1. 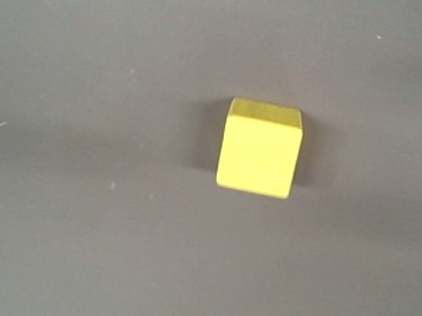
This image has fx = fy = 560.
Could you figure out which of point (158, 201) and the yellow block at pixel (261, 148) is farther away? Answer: Point (158, 201).
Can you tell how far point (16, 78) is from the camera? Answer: 415 millimetres.
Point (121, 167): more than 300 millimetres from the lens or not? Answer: Yes.
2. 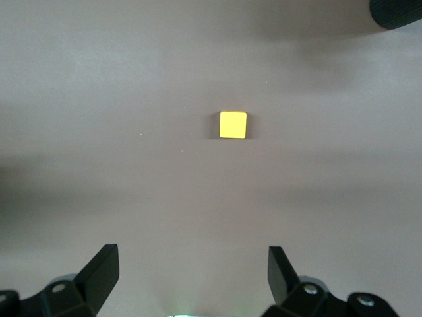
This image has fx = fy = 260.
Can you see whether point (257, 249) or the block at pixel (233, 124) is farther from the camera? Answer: Point (257, 249).
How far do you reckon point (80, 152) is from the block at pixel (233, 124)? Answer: 347 millimetres.
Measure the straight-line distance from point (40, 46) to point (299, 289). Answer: 634 millimetres.
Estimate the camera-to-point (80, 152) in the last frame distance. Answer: 567 millimetres.
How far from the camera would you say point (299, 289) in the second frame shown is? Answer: 105 millimetres.
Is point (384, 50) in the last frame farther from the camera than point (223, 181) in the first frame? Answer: Yes.
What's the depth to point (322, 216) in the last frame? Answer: 581 millimetres.
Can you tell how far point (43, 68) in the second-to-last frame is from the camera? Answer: 409 millimetres.
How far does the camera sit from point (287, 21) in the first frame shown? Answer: 377 millimetres.
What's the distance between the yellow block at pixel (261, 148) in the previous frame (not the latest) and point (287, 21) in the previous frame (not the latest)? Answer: 89 millimetres.
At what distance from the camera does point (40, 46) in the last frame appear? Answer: 516 millimetres.
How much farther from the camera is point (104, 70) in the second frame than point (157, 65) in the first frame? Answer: 124 millimetres.
